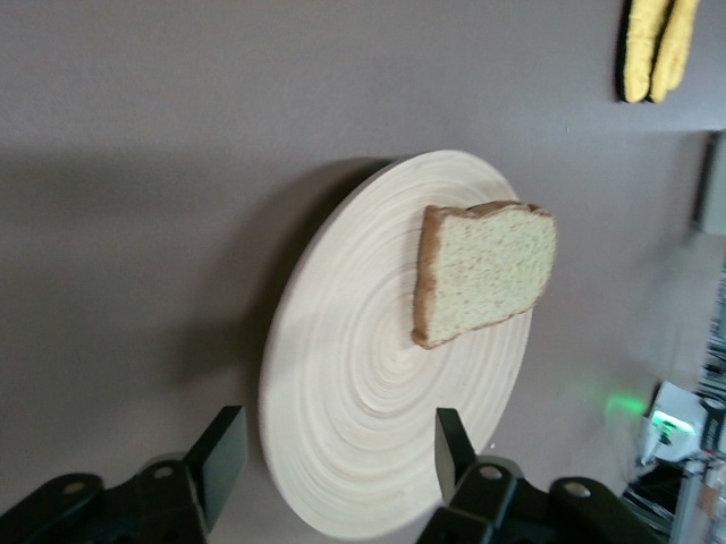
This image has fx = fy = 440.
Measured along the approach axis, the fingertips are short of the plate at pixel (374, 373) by 18 centimetres.
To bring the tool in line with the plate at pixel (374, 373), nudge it right.
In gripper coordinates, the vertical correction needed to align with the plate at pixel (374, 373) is 3 centimetres down.
